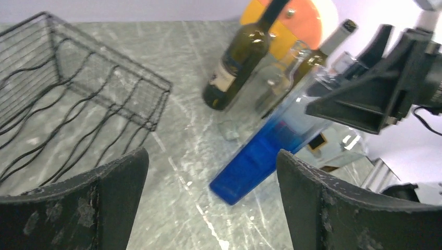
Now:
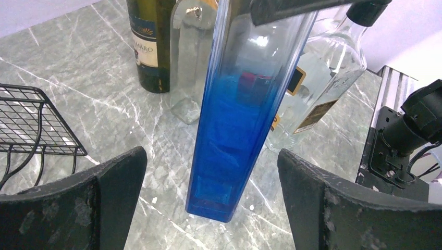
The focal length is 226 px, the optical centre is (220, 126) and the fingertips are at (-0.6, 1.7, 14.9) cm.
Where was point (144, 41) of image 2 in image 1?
[226, 73]
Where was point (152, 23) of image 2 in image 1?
[240, 66]
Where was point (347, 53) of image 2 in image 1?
[358, 140]
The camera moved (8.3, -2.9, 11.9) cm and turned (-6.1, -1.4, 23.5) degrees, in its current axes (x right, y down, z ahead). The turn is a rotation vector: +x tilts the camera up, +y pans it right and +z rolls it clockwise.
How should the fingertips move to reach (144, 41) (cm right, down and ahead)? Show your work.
Same point in image 1: (226, 73)
Lens distortion: small
With the camera's turn undone = (226, 73) rotated by (6.1, 1.4, -23.5) degrees = (204, 49)
Shift in x = 204 − 144 = 60 px
Pixels from centre = 204 − 220 = -16 px
Depth = (focal length × move right − pixels from centre × move ahead) ÷ shift = (226 × 8.3 − (-16) × 11.9) ÷ 60 = (1875.8 − (-190.4)) ÷ 60 = 2066.2 ÷ 60 = 34.4 cm
Right of the camera ≈ -11.7 cm
Down from the camera ≈ -13.1 cm
From the fingertips = (right, down, depth) − fingertips = (-11.7, -13.1, 34.4) − (-0.6, 1.7, 14.9) = (-11.1, -14.8, 19.5) cm
Is that point where the fingertips would close? no
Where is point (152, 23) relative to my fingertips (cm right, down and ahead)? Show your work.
Same point in image 1: (240, 66)
Lens distortion: small
With the camera's turn undone = (240, 66) rotated by (6.1, 1.4, -23.5) degrees = (215, 36)
Shift in x = 215 − 152 = 63 px
Pixels from centre = 215 − 220 = -5 px
Depth = (focal length × move right − pixels from centre × move ahead) ÷ shift = (226 × 8.3 − (-5) × 11.9) ÷ 63 = (1875.8 − (-59.5)) ÷ 63 = 1935.3 ÷ 63 = 30.7 cm
Right of the camera ≈ -9.3 cm
Down from the camera ≈ -14.2 cm
From the fingertips = (right, down, depth) − fingertips = (-9.3, -14.2, 30.7) − (-0.6, 1.7, 14.9) = (-8.7, -15.9, 15.8) cm
Is that point where the fingertips would close? no
